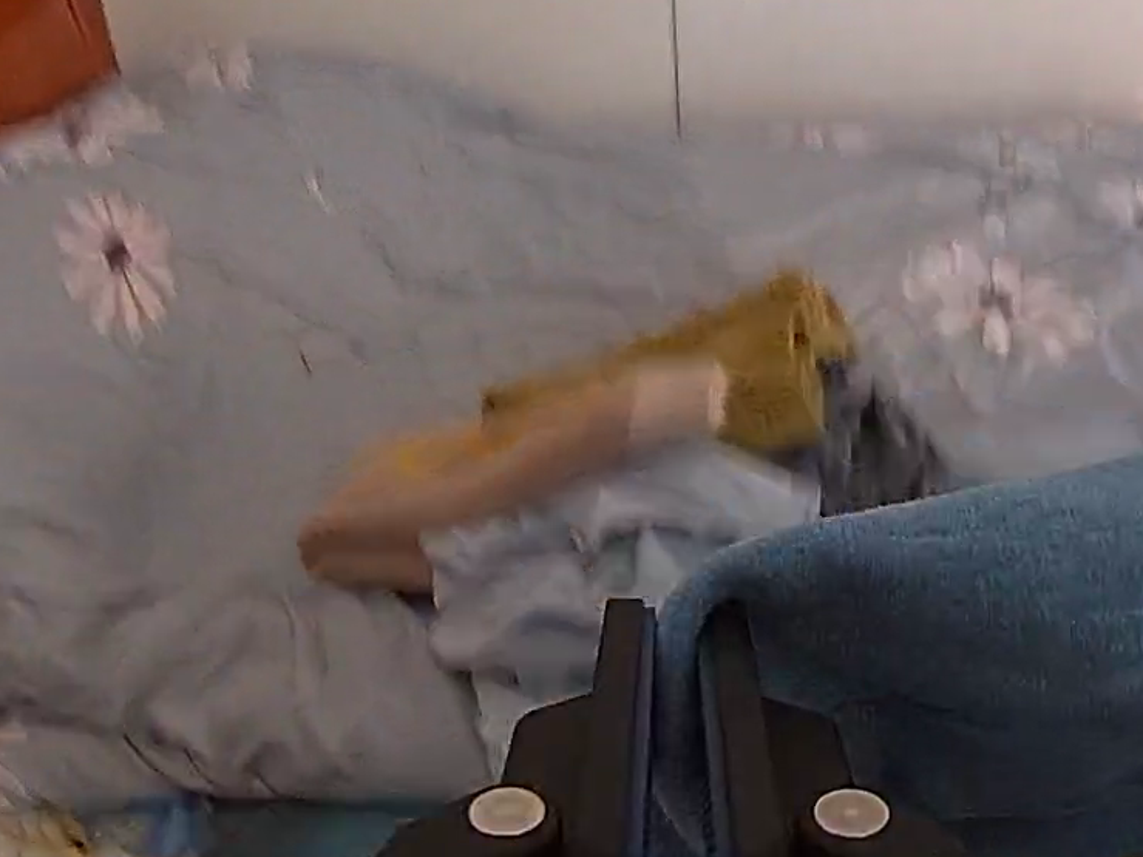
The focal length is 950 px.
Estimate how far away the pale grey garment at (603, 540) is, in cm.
56.1
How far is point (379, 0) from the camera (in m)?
1.432
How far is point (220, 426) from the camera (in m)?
0.714
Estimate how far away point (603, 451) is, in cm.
55.4
